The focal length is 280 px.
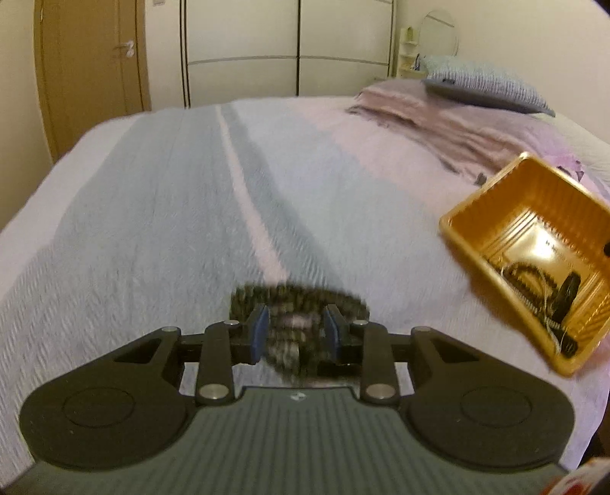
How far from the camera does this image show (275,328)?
234 millimetres

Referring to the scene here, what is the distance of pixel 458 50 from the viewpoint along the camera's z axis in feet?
4.51

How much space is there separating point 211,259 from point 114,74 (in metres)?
1.91

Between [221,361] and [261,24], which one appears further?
[261,24]

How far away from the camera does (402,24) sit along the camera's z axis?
168.6 centimetres

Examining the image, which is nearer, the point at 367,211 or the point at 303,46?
the point at 367,211

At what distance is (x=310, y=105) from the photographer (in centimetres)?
103.9

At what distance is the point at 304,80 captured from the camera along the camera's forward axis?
194.9cm

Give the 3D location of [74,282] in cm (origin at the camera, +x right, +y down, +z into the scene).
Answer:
(-24.6, 4.3, 23.7)

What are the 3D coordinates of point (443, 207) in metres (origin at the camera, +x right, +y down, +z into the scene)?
(0.249, -0.062, 0.437)

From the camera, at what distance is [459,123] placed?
23.31 inches

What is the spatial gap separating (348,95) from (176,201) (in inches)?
86.58

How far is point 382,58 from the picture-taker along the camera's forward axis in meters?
1.97

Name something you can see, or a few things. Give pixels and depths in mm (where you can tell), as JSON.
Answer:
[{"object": "dark bead bracelet", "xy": [297, 305]}, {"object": "bedspread", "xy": [153, 213], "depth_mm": 372}]

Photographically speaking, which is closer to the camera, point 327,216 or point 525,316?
point 525,316

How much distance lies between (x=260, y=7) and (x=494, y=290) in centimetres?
212.6

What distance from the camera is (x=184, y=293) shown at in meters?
0.25

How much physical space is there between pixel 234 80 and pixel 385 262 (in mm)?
1984
